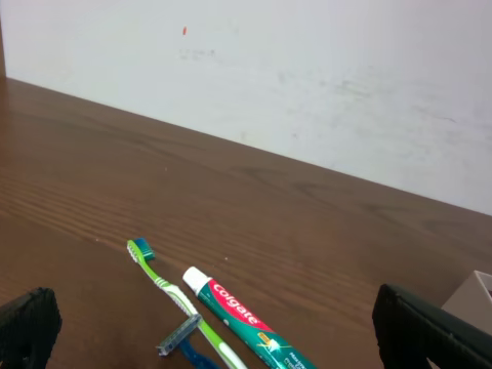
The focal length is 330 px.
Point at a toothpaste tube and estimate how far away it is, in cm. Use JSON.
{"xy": [243, 326], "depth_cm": 27.0}
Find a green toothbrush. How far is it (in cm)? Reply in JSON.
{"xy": [140, 251], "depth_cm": 32.7}
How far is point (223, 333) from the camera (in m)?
0.275
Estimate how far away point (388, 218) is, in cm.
50.3
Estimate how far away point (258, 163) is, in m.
0.572
